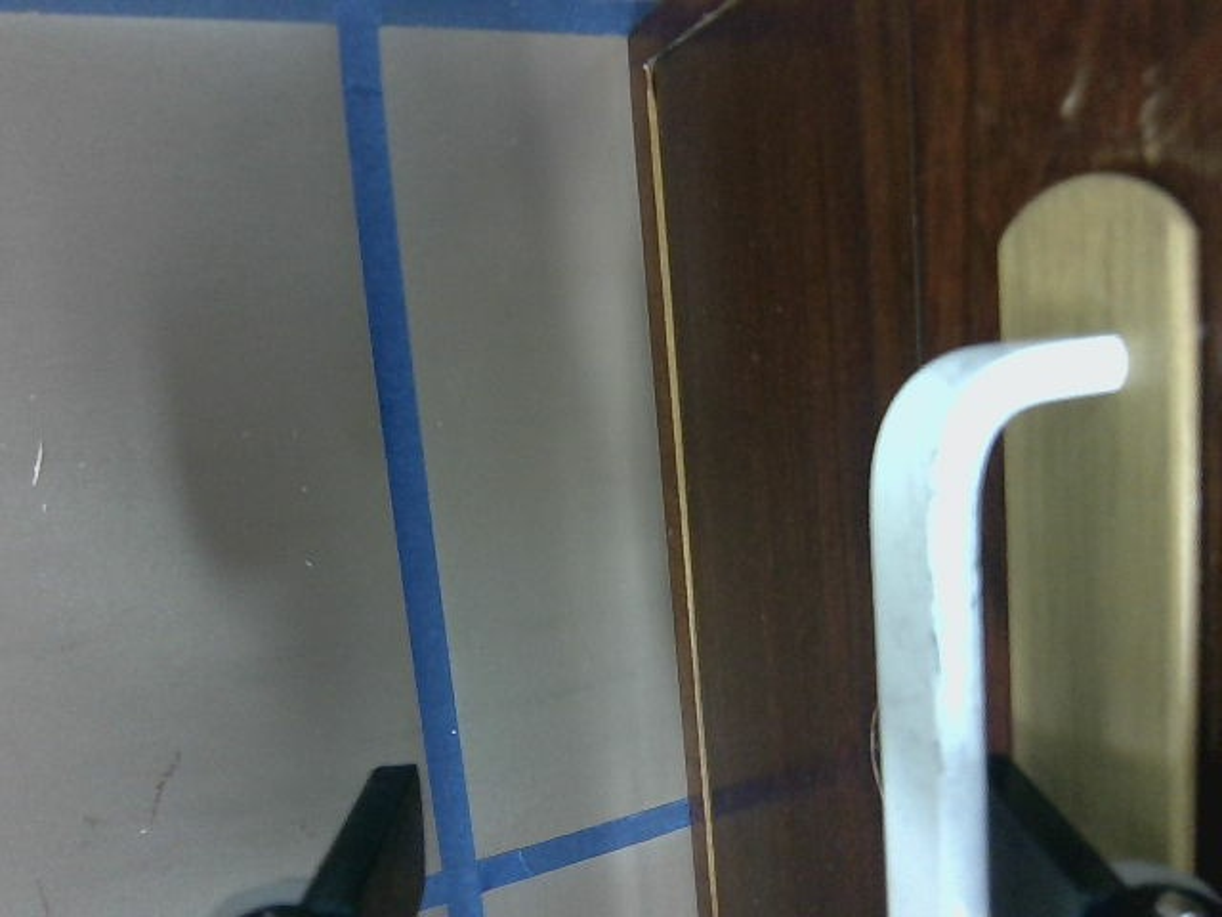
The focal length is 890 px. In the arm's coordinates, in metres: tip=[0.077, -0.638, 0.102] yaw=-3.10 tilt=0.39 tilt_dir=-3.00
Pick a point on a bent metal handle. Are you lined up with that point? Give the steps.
Bent metal handle: pixel (936, 574)
Where the gripper would land: (526, 638)
Error right in the picture ≈ 0.009 m
Error up in the picture ≈ 0.046 m
Picture right, in the arm's axes = (cos(yaw), sin(yaw)) = (cos(-3.10), sin(-3.10)) = (-0.999, -0.042)
Picture up, in the arm's axes = (-sin(yaw), cos(yaw)) = (0.042, -0.999)
Move = error right × picture right + error up × picture up = 0.009 × (-0.999, -0.042) + 0.046 × (0.042, -0.999) = (-0.007, -0.046) m
Target = tip + move = (0.077, -0.638) + (-0.007, -0.046) = (0.070, -0.684) m
Distance to move = √((-0.007)² + (-0.046)²) = 0.047 m
Lined up (within 0.02 m)? 0.047 ≥ 0.02, so no
